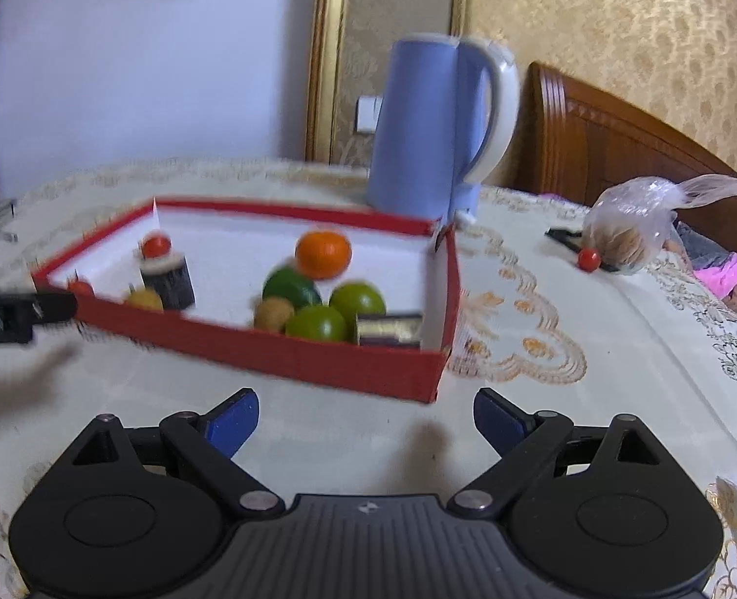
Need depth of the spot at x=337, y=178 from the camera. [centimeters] 58.7 centimeters
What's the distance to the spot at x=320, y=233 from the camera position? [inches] 10.8 inches
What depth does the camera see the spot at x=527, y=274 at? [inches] 13.0 inches
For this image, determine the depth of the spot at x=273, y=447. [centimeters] 15.1 centimeters
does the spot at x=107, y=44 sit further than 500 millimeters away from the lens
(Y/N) Y
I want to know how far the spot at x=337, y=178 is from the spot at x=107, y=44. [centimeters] 91.0 centimeters
